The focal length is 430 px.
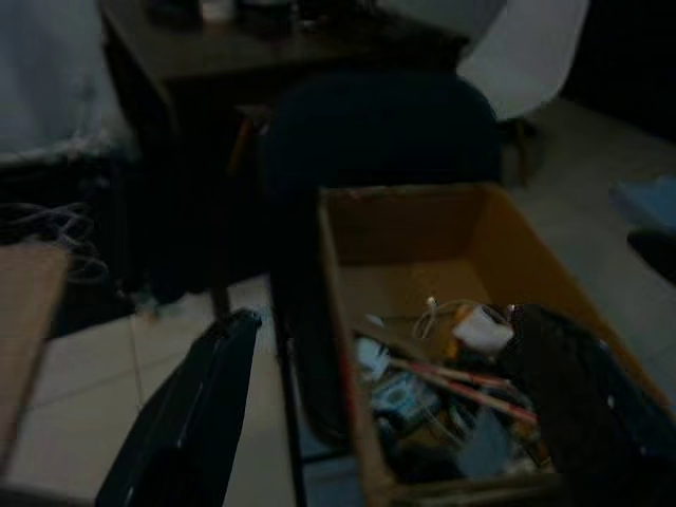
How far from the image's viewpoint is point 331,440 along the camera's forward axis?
61.0 centimetres

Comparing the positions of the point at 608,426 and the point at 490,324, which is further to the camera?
the point at 490,324

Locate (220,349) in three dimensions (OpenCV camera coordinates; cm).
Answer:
(-2.4, 1.9, 8.5)

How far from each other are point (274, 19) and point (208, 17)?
0.156 meters

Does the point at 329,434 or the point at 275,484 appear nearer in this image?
the point at 329,434

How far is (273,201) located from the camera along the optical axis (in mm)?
693

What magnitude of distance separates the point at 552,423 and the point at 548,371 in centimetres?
1.0

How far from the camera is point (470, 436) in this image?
1.689 feet

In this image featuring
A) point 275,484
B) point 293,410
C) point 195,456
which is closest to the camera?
point 195,456

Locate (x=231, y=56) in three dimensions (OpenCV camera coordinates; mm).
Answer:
(-214, -381, 830)

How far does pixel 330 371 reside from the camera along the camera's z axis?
2.190ft

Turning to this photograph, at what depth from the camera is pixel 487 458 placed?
50.0 cm

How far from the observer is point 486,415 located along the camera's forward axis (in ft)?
1.763

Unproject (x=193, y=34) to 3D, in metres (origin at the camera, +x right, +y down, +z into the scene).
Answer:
(-0.322, -0.474, 0.928)

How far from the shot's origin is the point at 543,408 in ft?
0.301

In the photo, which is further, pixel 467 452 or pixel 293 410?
pixel 293 410

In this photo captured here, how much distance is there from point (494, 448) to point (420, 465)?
0.096m

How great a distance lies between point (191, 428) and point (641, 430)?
2.83 inches

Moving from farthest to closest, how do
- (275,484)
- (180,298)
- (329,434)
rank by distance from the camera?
(180,298), (275,484), (329,434)

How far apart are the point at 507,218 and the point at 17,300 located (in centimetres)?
66.1

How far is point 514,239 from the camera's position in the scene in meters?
0.699

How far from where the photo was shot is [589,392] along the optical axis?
0.077m

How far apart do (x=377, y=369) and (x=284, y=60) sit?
23.36 inches
